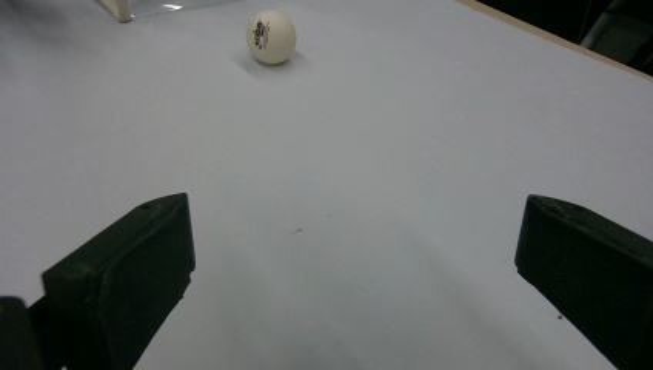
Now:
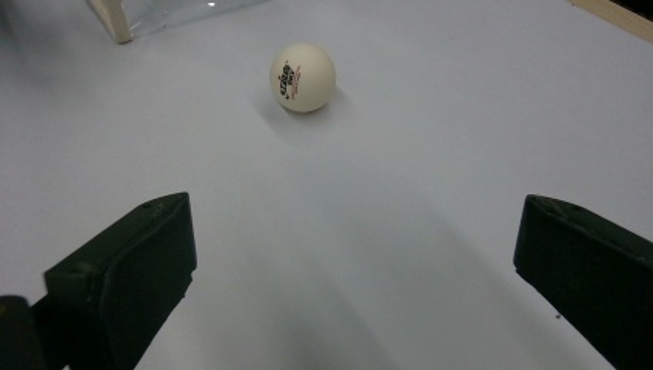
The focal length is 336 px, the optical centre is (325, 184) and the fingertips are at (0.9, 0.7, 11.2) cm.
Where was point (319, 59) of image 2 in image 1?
[283, 21]
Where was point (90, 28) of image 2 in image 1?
[94, 12]
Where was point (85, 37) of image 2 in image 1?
[90, 18]
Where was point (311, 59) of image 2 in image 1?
[277, 20]
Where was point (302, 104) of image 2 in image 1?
[272, 54]
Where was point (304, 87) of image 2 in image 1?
[273, 40]
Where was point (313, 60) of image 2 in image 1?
[278, 21]
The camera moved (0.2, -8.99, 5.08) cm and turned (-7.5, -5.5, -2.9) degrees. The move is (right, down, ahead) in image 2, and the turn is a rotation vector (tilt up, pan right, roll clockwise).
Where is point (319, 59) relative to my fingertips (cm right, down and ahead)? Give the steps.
Same point in image 1: (283, 21)
Lens distortion: small
With the camera's turn undone = (283, 21) rotated by (7.5, 5.5, 2.9) degrees = (324, -37)
Parallax in y = -37 - 59 = -96 px
Pixels from centre = -37 - 184 = -221 px
Depth = (focal length * move down - pixels from centre * move ahead) / parallax = (336 * (-8.99) - (-221) * 5.08) / (-96) = (-3020.64 - (-1122.68)) / (-96) = -1897.96 / (-96) = 19.8 cm
Right of the camera = (x - centre x) * depth / focal length = (319 - 325) * 19.8 / 336 = -0.4 cm
Down from the camera = (y - centre y) * depth / focal length = (59 - 184) * 19.8 / 336 = -7.4 cm
Offset = (right, down, depth) - fingertips = (-0.4, -7.4, 19.8) - (0.9, 0.7, 11.2) = (-1.3, -8.1, 8.6) cm
Would closing now pinch that exact spot? no
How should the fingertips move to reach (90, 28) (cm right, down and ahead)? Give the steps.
Same point in image 1: (94, 12)
Lens distortion: small
With the camera's turn undone = (94, 12) rotated by (7.5, 5.5, 2.9) degrees = (133, -46)
Parallax in y = -46 - 28 = -74 px
Pixels from centre = -46 - 184 = -230 px
Depth = (focal length * move down - pixels from centre * move ahead) / parallax = (336 * (-8.99) - (-230) * 5.08) / (-74) = (-3020.64 - (-1168.4)) / (-74) = -1852.24 / (-74) = 25.0 cm
Right of the camera: about -17.8 cm
Down from the camera: about -11.7 cm
Offset = (right, down, depth) - fingertips = (-17.8, -11.7, 25.0) - (0.9, 0.7, 11.2) = (-18.7, -12.4, 13.8) cm
Would closing now pinch that exact spot? no
